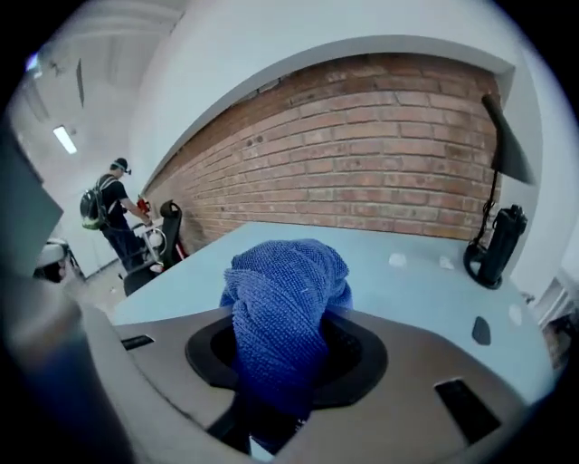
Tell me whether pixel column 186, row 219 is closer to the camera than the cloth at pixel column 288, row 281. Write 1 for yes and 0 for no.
0
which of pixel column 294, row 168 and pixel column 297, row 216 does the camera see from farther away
Pixel column 297, row 216.
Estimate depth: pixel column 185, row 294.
Around 32.8cm.
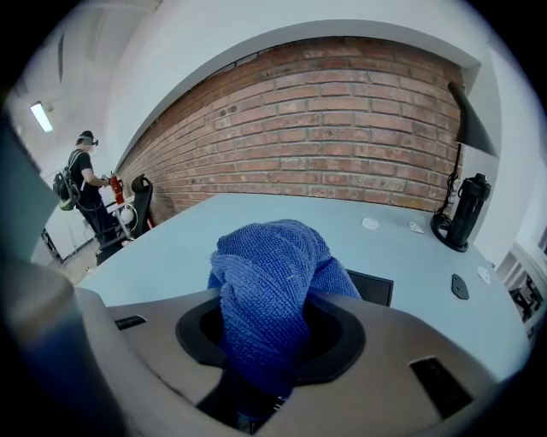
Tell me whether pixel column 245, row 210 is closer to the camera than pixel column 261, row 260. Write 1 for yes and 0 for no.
0
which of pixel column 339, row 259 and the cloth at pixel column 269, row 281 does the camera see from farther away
Pixel column 339, row 259.
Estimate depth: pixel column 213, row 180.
Around 75.8cm.
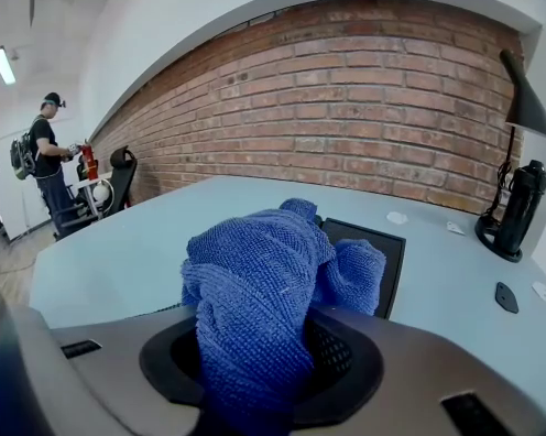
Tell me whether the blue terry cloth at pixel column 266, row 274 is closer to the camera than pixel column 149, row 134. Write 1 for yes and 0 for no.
1
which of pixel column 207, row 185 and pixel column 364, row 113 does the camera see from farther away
Pixel column 207, row 185.
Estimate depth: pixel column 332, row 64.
Around 41.0cm.
